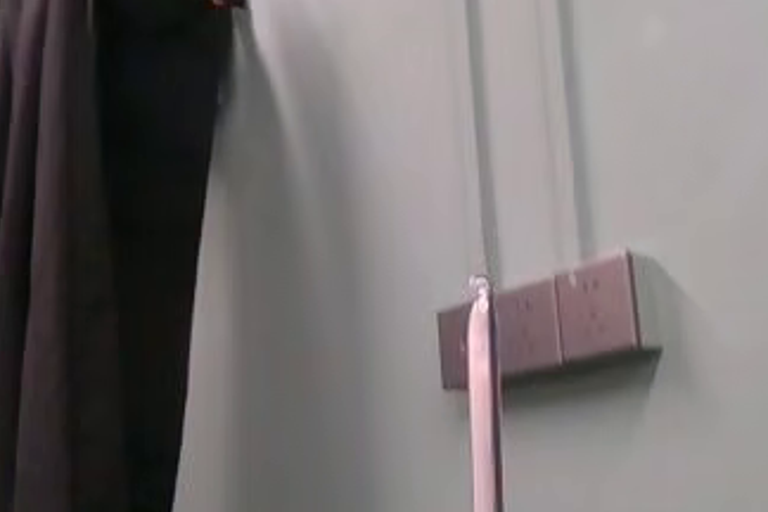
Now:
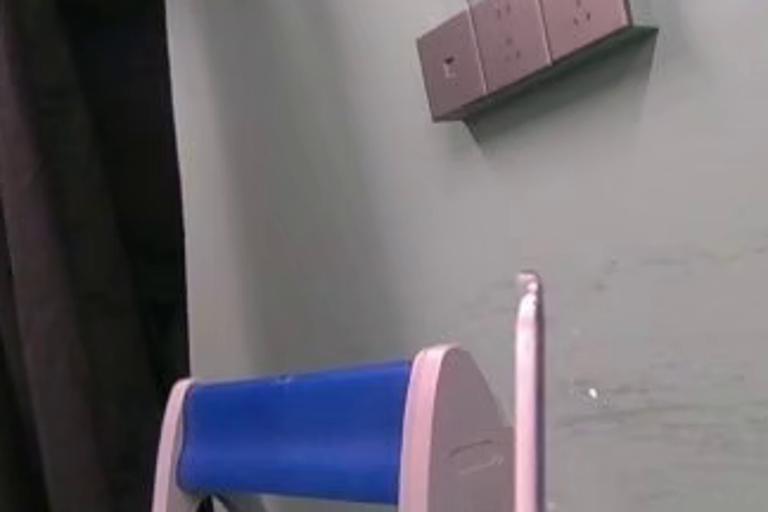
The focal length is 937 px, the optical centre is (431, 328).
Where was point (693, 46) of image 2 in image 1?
[692, 371]
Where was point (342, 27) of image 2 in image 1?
[367, 281]
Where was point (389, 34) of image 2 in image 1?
[412, 301]
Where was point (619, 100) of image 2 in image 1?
[621, 404]
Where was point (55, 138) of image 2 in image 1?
[84, 350]
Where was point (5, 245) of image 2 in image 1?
[14, 443]
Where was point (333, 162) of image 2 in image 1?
[338, 401]
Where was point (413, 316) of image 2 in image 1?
out of view
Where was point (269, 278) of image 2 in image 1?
[256, 498]
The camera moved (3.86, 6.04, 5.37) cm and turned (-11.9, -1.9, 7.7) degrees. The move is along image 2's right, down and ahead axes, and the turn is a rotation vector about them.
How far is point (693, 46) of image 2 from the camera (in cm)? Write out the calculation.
In image 1: (692, 371)
Lens distortion: small
With the camera's turn undone = (692, 371) rotated by (11.9, 1.9, -7.7) degrees = (721, 136)
Shift in y = 136 - 46 = 90 px
Pixels from centre = 136 - 328 = -192 px
Depth = (focal length * move down - pixels from centre * move ahead) / shift = (937 * 6.04 - (-192) * 5.37) / 90 = (5659.48 - (-1031.04)) / 90 = 6690.52 / 90 = 74.3 cm
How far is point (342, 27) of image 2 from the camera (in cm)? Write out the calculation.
In image 1: (367, 281)
Lens distortion: small
With the camera's turn undone = (367, 281) rotated by (11.9, 1.9, -7.7) degrees = (377, 89)
Shift in y = 89 - 27 = 62 px
Pixels from centre = 89 - 328 = -239 px
Depth = (focal length * move down - pixels from centre * move ahead) / shift = (937 * 6.04 - (-239) * 5.37) / 62 = (5659.48 - (-1283.43)) / 62 = 6942.91 / 62 = 112.0 cm
